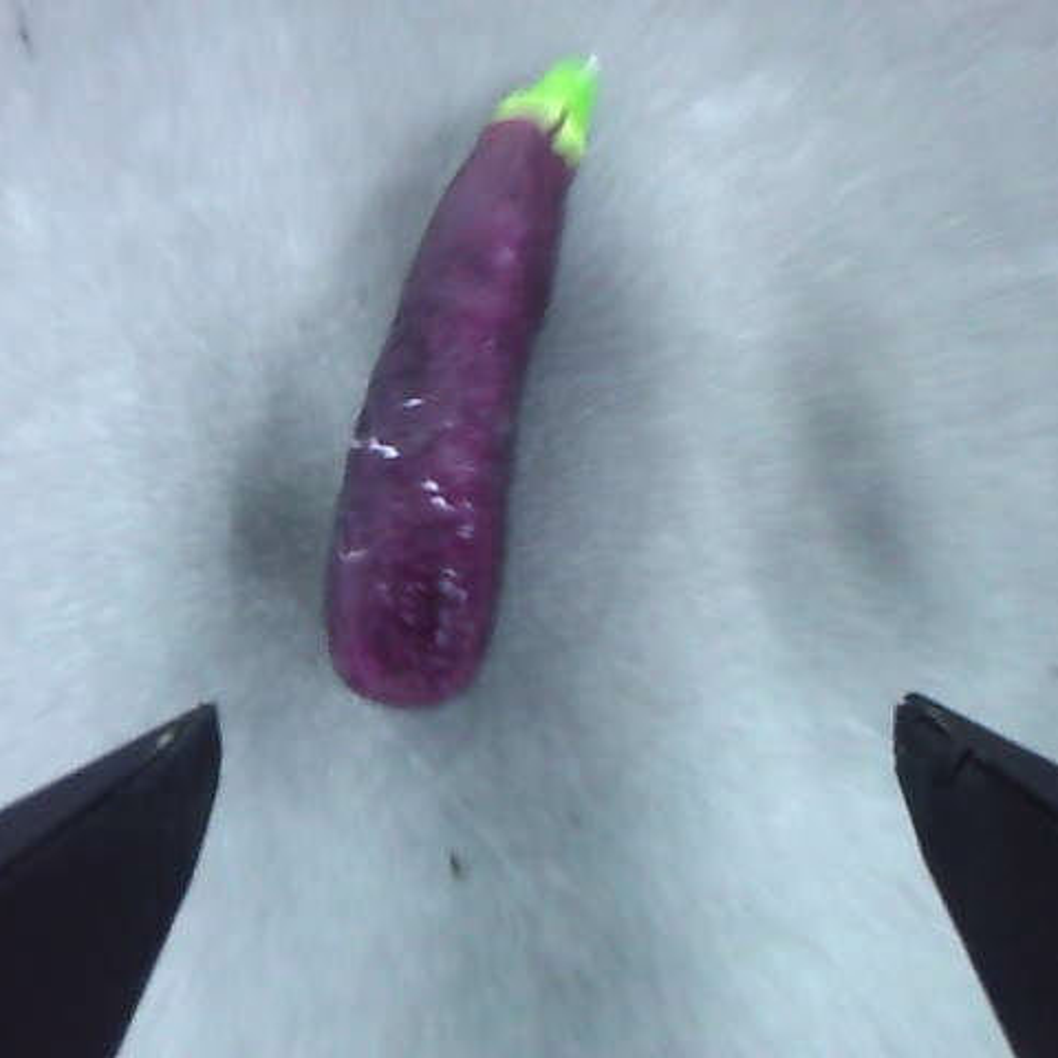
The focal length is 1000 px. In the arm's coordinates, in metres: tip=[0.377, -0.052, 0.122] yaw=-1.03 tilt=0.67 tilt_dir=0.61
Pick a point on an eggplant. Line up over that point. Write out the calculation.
Eggplant: pixel (446, 430)
Spot straight below the gripper: (587, 784)
Offset right in the picture ≈ -0.028 m
Offset up in the picture ≈ 0.073 m
Picture right, in the arm's axes = (cos(yaw), sin(yaw)) = (cos(-1.03), sin(-1.03)) = (0.515, -0.857)
Picture up, in the arm's axes = (-sin(yaw), cos(yaw)) = (0.857, 0.515)
Move = offset right · picture right + offset up · picture up = -0.028 · (0.515, -0.857) + 0.073 · (0.857, 0.515) = (0.048, 0.062) m
Target = tip + move = (0.377, -0.052) + (0.048, 0.062) = (0.425, 0.010) m
Distance to move = √(0.048² + 0.062²) = 0.078 m
Lined up to begin with (within 0.02 m)? 0.078 ≥ 0.02, so no
